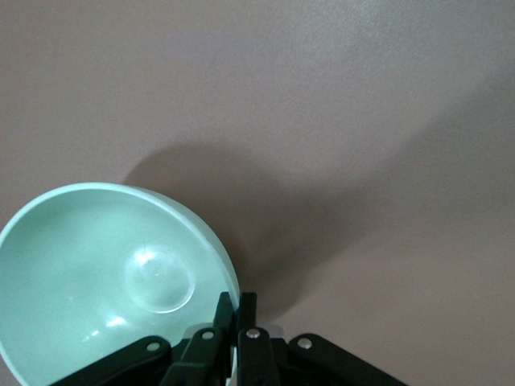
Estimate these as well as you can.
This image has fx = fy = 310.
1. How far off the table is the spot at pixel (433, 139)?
0.0 cm.
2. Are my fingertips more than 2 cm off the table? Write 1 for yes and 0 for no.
1.
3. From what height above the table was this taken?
18.4 cm.
